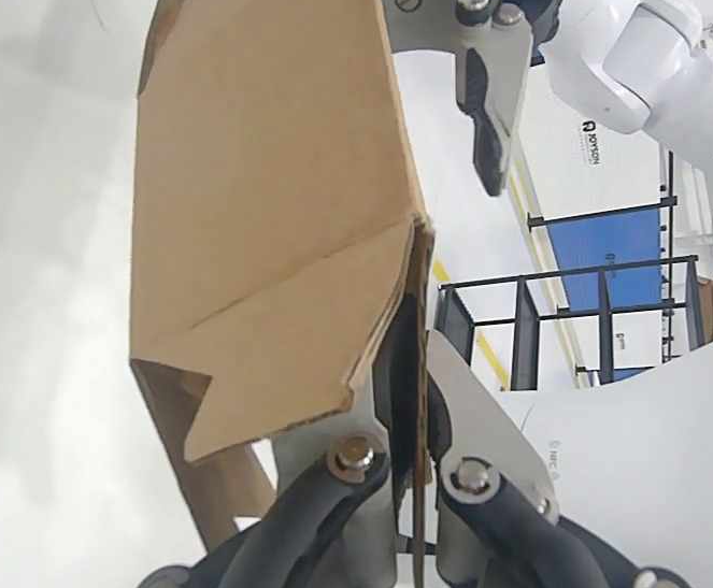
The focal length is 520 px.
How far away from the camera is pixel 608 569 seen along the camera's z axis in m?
0.07

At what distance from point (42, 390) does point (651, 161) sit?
3862mm

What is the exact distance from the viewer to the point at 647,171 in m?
3.37

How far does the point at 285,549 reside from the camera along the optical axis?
73mm

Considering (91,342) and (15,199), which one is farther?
(91,342)

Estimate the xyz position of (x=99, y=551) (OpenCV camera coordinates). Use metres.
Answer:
(-0.141, 0.140, 0.282)

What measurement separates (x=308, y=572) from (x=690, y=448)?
0.40m

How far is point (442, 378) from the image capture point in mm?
109

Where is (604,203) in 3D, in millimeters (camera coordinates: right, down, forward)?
(1803, -667, 3621)

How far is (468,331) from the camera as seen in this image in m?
2.40

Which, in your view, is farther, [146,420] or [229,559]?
[146,420]

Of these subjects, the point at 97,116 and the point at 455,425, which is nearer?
the point at 455,425

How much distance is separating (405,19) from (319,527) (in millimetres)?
157

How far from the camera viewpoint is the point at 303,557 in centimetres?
7.4

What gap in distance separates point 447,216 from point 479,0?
2.51 m

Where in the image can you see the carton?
(266, 192)

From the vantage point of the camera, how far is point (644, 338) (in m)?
3.64

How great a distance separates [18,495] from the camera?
253 millimetres
